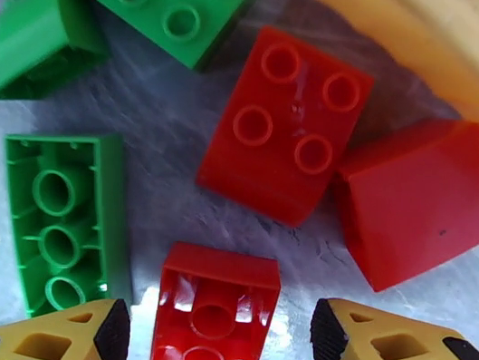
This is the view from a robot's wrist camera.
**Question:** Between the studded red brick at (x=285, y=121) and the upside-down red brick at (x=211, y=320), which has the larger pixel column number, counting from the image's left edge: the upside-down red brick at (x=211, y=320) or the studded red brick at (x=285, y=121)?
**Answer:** The studded red brick

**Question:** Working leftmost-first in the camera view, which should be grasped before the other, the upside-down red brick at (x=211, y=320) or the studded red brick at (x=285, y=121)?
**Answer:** The upside-down red brick

